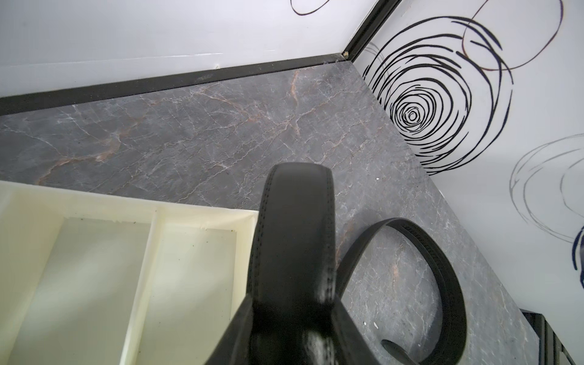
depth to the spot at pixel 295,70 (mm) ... 387
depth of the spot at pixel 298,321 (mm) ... 70
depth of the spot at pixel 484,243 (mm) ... 475
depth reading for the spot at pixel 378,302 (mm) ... 282
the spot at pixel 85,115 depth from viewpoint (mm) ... 206
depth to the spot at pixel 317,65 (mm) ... 422
